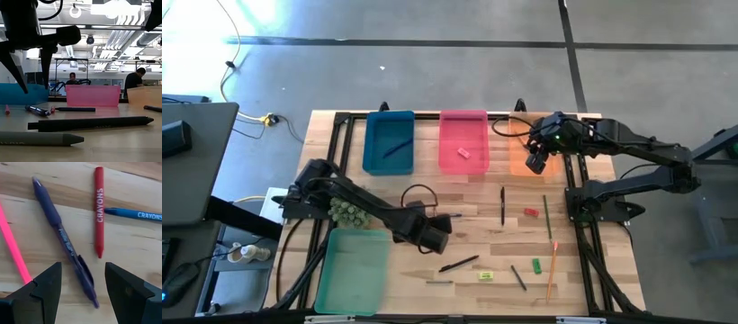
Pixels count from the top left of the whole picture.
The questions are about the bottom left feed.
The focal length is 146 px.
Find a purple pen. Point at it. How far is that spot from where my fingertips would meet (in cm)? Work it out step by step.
Where the fingertips would meet: pixel (86, 269), depth ≈ 11.0 cm
Purple pen: pixel (62, 239), depth ≈ 14.0 cm
Forward = object depth - fingertip depth = 14.0 - 11.0 = 3.0 cm
Right of the fingertips ≈ -2.0 cm
Down from the fingertips ≈ -2.4 cm
Total distance = sqrt(forward^2 + right^2 + down^2) = sqrt(3.0^2 + (-2.0)^2 + (-2.4)^2) = 4.3 cm
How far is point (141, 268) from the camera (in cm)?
17.1
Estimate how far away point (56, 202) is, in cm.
13.9
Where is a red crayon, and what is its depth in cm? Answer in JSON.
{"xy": [99, 211], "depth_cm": 14.6}
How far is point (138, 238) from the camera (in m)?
0.164
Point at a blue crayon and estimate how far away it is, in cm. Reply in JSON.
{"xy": [141, 215], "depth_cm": 15.4}
